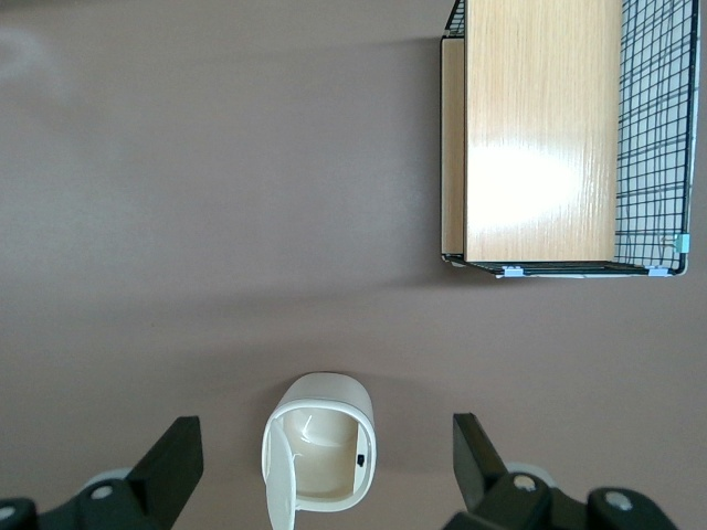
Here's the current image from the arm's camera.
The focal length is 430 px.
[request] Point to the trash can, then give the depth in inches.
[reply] <318, 454>, 23.1 inches
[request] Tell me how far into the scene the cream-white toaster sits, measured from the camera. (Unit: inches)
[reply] no cream-white toaster visible
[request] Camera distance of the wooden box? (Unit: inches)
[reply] 17.4
